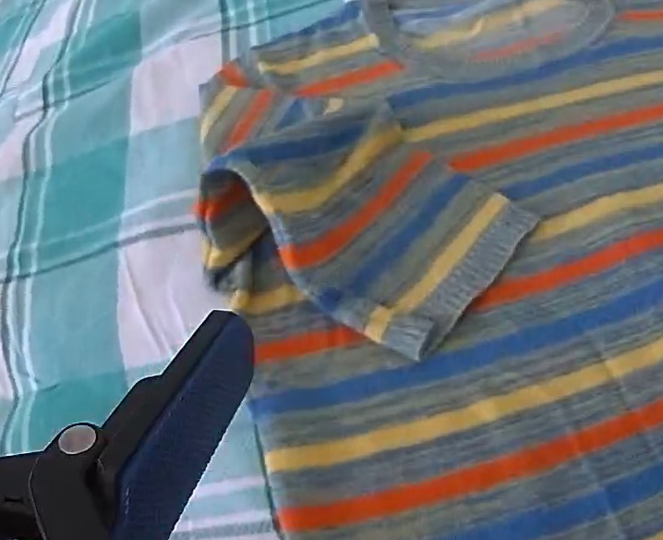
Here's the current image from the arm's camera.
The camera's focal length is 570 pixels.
**Estimate the distance from the camera to the striped knit sweater at (615, 280).**
9.6 inches

**Say the depth of the spot at pixel (438, 476).**
9.1 inches

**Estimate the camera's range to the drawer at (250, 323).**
I can't see the drawer here.

**Tell me the distance from the viewpoint to the spot at pixel (528, 490).**
8.5 inches

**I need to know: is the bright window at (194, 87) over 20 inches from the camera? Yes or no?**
I can't tell, because I don't see any bright window.

